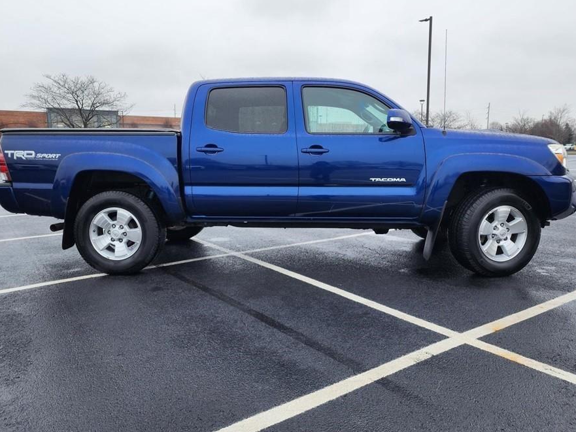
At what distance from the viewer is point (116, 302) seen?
3806 millimetres

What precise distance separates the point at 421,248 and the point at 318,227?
2.11m

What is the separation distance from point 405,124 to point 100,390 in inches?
134

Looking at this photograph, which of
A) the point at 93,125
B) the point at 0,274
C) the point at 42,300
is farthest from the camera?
the point at 93,125

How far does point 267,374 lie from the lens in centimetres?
257

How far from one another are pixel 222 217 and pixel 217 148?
0.74 metres

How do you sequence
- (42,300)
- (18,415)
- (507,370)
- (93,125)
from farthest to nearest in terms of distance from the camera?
(93,125)
(42,300)
(507,370)
(18,415)

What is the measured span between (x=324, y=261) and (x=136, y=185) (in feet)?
7.75

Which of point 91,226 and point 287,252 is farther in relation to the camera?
point 287,252

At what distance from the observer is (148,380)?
8.33 feet

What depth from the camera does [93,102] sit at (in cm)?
4219

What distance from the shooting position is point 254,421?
213cm

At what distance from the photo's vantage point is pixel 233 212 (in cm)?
450

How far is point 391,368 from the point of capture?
261 cm

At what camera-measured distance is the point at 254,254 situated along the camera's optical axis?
559 centimetres

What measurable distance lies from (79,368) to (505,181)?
423 centimetres

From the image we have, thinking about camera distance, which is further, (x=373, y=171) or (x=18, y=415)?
(x=373, y=171)

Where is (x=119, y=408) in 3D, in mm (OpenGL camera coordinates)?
(-883, -1013, -2251)

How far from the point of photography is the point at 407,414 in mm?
2169

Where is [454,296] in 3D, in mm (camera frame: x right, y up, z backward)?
(1534, -739, -3914)

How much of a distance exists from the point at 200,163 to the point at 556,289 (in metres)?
3.71

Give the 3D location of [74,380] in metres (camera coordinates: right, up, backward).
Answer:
(-1.27, -0.97, -2.54)

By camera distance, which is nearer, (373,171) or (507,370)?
(507,370)
